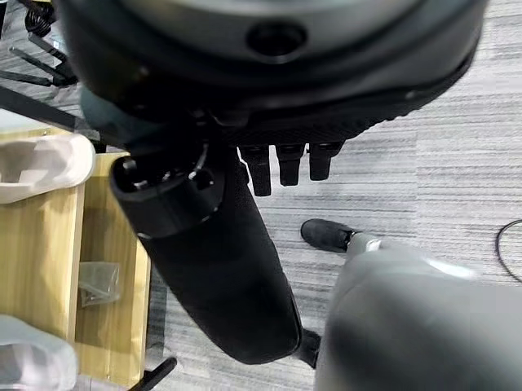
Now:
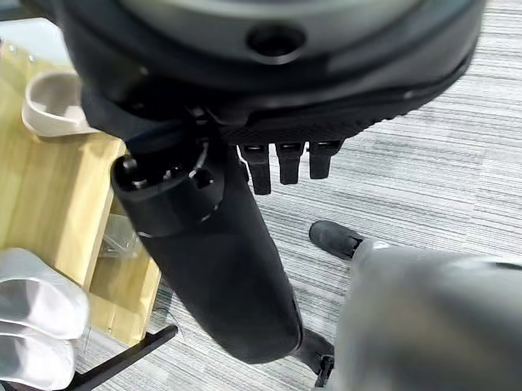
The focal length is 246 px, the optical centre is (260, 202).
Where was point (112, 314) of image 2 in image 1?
[108, 360]
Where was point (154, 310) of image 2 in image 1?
[149, 347]
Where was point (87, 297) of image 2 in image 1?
[74, 347]
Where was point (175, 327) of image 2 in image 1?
[174, 359]
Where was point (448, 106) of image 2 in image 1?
hidden
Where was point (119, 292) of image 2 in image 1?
[110, 337]
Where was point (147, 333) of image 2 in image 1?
[145, 371]
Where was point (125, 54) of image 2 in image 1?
on the gripper
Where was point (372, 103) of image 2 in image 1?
on the gripper
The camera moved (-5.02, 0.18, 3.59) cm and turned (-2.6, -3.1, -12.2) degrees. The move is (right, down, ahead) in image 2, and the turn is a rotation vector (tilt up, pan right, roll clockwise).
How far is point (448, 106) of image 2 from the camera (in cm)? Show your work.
Same point in image 1: hidden, so can't triangulate
Depth ≈ 53.2 cm
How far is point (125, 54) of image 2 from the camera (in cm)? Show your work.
Same point in image 1: it moves with the camera, so can't triangulate
Depth ≈ 4.7 cm
